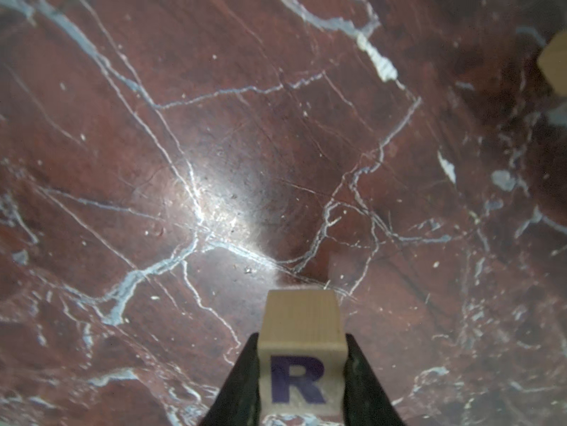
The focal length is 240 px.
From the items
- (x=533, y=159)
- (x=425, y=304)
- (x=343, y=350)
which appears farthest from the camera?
(x=425, y=304)

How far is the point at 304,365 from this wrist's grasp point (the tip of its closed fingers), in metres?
0.02

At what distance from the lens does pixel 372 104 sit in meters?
0.10

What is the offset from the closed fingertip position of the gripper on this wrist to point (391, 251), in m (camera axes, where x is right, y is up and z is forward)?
(0.047, 0.031, 0.022)

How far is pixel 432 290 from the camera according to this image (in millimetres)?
125

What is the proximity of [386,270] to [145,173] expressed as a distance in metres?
0.12

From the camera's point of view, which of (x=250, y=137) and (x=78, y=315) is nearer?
(x=250, y=137)

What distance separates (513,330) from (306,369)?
0.456 ft

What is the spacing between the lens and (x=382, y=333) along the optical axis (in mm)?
137

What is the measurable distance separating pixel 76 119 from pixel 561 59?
188mm

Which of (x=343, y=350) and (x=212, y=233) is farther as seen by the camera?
(x=212, y=233)

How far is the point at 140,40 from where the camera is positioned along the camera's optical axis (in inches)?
3.65

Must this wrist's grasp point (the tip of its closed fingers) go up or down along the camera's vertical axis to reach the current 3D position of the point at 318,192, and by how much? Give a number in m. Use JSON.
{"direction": "up", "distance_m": 0.058}

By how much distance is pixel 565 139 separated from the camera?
9.5 cm

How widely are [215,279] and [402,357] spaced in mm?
121

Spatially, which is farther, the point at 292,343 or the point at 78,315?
the point at 78,315

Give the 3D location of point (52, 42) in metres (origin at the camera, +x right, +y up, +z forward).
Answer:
(-0.086, 0.060, 0.095)

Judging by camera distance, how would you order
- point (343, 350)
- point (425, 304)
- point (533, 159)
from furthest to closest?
point (425, 304) → point (533, 159) → point (343, 350)

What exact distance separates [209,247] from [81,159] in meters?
0.06

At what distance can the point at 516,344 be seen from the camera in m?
0.14

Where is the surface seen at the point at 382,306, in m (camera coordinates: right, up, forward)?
(0.056, -0.049, 0.130)

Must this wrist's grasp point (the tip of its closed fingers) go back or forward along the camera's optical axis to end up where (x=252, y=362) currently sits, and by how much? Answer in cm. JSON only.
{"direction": "back", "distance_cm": 1.7}

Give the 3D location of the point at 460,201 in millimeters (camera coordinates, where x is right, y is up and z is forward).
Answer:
(84, 5, 107)

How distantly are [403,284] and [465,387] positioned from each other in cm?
9.4

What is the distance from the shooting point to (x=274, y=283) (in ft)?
0.42

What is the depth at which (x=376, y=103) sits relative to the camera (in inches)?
3.72

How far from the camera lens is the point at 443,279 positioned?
122 millimetres
